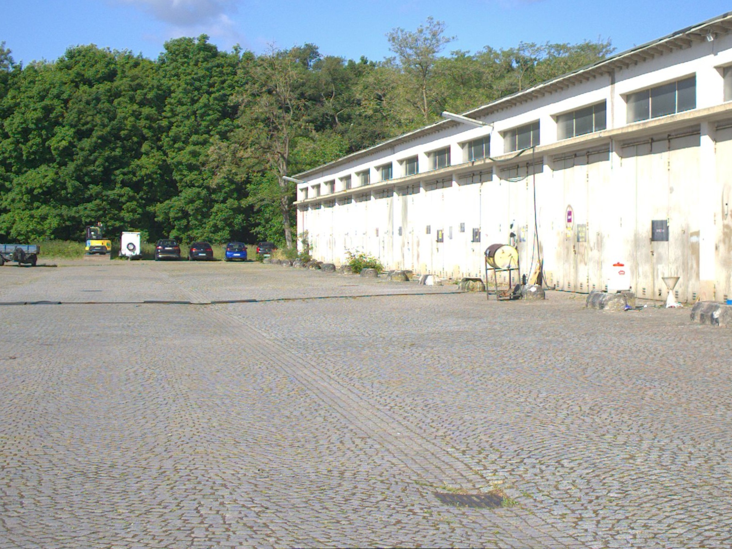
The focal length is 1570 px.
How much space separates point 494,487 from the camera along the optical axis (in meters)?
10.4

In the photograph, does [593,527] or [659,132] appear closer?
[593,527]

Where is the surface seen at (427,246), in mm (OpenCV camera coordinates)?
(2522, -1124, 63595)

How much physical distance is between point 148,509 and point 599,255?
1270 inches

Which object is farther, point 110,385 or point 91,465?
point 110,385

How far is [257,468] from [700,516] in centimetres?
312

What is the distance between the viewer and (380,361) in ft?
64.0

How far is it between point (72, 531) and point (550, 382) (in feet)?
30.0

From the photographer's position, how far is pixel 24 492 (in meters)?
9.38

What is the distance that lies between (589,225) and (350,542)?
33.7 metres

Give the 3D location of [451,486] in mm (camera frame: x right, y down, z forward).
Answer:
(566, 1397, 10405)

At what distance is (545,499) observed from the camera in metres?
9.76

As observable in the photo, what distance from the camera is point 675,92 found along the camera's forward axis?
3473 cm

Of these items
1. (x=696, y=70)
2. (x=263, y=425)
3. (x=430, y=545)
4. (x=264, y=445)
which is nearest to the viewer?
(x=430, y=545)

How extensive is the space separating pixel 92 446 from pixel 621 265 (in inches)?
1108

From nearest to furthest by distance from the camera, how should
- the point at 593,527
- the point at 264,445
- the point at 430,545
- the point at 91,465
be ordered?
the point at 430,545 < the point at 593,527 < the point at 91,465 < the point at 264,445

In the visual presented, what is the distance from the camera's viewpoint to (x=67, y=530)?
8.11 metres

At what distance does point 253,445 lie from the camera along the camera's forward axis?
11.7 m

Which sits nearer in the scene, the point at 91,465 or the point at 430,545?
the point at 430,545

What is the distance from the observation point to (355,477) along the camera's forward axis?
10.4 m

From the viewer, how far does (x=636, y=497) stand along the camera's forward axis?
31.6ft

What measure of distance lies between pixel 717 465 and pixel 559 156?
33.3 meters

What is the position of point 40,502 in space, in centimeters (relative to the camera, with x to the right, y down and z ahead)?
(-187, 130, 905)
